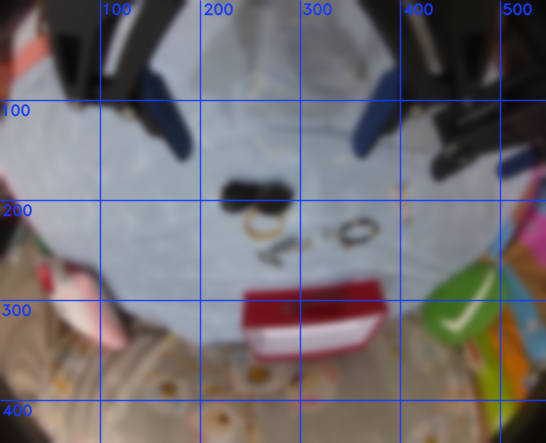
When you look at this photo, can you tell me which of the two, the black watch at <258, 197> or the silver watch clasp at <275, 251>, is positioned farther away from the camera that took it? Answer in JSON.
{"result": "silver watch clasp"}
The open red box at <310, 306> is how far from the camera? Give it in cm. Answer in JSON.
{"result_cm": 39.7}
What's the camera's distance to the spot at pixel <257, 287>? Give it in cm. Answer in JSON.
{"result_cm": 44.3}
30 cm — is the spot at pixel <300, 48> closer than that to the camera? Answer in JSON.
{"result": true}
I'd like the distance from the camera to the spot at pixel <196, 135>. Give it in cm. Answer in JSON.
{"result_cm": 21.2}
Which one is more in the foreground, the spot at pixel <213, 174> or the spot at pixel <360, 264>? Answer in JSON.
{"result": "spot at pixel <213, 174>"}
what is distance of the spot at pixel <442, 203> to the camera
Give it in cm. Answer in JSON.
{"result_cm": 28.3}
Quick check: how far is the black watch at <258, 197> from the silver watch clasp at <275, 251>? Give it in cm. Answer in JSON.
{"result_cm": 12.7}
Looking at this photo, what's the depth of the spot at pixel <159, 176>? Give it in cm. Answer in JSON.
{"result_cm": 24.7}
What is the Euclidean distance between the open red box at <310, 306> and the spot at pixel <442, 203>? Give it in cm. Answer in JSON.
{"result_cm": 32.5}
